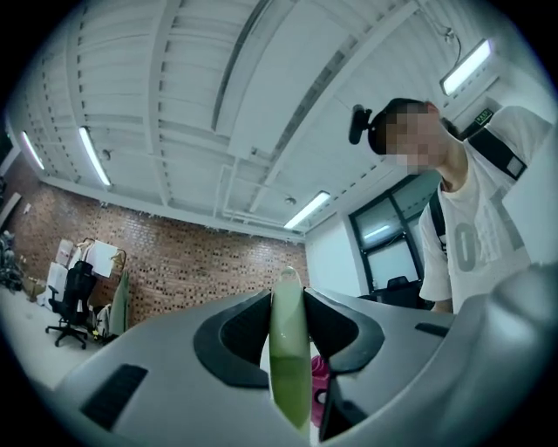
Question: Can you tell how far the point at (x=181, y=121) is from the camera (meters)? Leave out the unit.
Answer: 1.17

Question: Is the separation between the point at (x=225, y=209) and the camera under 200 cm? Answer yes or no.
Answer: No

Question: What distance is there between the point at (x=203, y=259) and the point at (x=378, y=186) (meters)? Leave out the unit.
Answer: 3.49

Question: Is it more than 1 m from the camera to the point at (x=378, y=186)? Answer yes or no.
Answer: Yes

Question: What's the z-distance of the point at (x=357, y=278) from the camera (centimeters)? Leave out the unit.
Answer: 201

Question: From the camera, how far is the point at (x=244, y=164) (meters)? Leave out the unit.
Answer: 1.89

